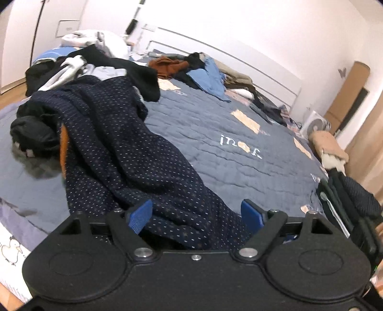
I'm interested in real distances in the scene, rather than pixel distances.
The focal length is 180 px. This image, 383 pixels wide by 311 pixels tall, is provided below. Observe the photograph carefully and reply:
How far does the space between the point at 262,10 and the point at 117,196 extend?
6.881 feet

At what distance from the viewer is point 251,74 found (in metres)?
1.686

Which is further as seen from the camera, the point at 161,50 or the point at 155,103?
the point at 161,50

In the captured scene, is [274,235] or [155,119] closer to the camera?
[274,235]

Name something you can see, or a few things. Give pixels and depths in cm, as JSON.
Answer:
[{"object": "bed", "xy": [239, 134], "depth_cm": 79.3}]

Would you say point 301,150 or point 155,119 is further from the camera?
point 301,150

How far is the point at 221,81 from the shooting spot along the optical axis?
122.1cm

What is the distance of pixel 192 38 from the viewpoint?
152.6 centimetres

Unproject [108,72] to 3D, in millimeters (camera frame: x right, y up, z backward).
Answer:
(-259, 247, -430)

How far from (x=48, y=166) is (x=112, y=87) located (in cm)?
21.7

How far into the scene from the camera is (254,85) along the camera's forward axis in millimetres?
1742

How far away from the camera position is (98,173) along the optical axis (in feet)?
0.892

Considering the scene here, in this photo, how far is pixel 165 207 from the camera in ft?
0.753

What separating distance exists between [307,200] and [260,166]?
24.6 centimetres

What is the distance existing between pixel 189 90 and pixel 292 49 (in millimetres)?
1459

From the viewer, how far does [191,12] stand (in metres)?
1.389

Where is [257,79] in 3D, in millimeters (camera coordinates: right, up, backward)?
(640, 835, -1711)

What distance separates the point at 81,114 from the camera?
28.5 cm
